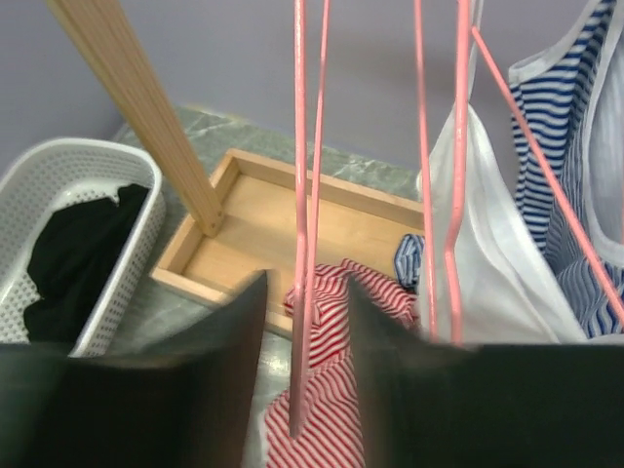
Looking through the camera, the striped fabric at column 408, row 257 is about 552 millimetres away.
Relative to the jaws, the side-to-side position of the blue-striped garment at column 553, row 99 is 211 millimetres right.
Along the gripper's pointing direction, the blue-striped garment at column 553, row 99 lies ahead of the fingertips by 226 millimetres.
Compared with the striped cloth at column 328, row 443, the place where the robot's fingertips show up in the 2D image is higher.
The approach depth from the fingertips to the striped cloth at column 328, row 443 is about 13 millimetres.
